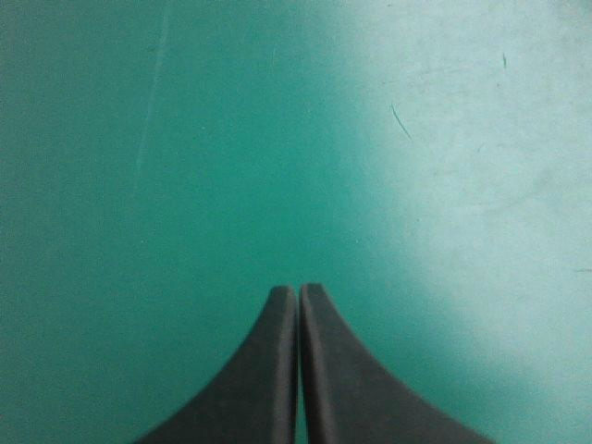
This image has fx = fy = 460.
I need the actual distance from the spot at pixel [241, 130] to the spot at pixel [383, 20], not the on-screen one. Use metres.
0.090m
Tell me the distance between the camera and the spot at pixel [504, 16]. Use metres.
0.212m
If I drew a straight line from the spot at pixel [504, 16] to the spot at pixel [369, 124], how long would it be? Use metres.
0.078m
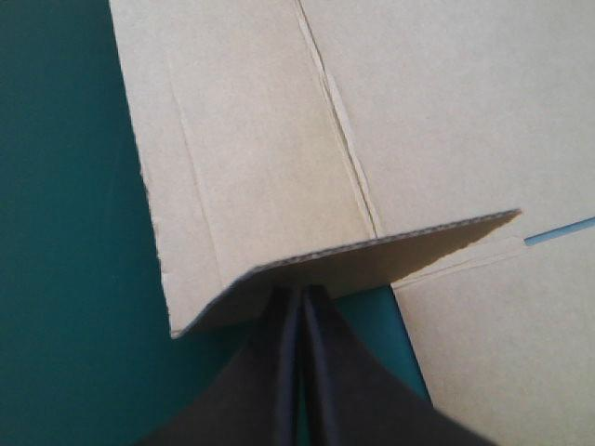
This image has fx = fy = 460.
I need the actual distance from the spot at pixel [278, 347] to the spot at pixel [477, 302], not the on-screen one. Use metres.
0.135m
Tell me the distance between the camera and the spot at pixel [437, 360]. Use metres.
0.192m
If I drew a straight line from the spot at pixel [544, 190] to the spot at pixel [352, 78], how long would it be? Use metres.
0.103m
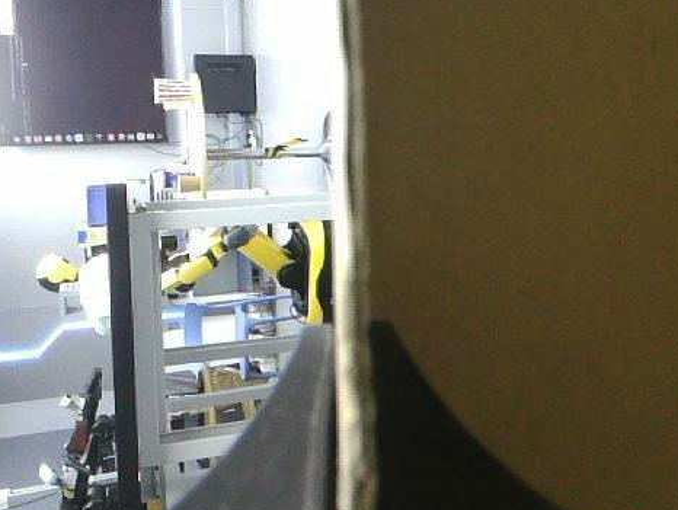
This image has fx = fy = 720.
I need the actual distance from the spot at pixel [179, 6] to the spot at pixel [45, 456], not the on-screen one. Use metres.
4.000m
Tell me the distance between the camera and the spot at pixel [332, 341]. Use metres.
0.109m
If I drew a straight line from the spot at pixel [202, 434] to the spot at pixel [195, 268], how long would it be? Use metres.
2.255m
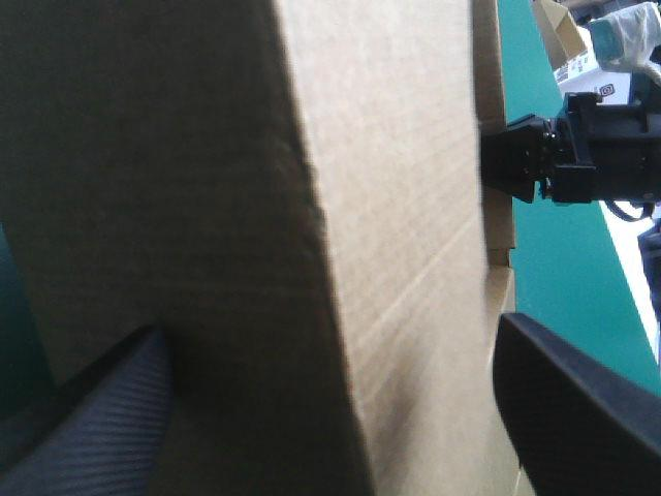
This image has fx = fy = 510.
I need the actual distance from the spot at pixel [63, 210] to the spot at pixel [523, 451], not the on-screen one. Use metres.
0.117m
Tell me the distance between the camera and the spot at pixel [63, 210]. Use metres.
0.124m
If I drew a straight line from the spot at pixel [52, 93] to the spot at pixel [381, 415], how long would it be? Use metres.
0.104m
